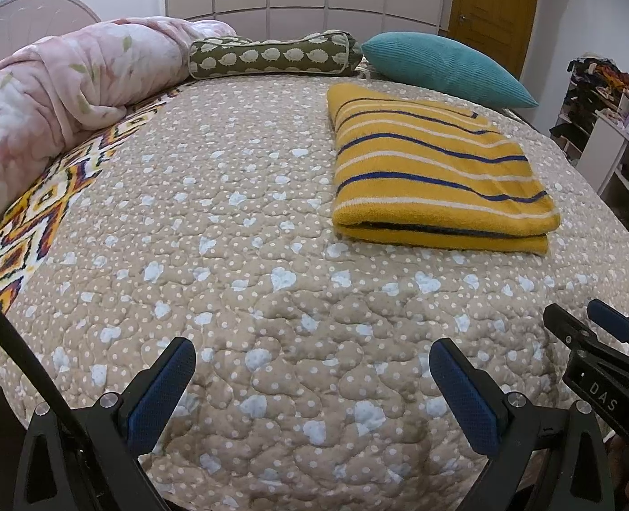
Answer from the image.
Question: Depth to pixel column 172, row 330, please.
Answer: Around 143 mm.

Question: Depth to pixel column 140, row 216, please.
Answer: Around 213 mm.

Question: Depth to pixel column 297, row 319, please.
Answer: Around 155 mm.

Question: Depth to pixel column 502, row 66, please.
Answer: Around 1948 mm.

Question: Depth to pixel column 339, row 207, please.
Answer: Around 177 mm.

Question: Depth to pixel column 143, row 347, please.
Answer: Around 132 mm.

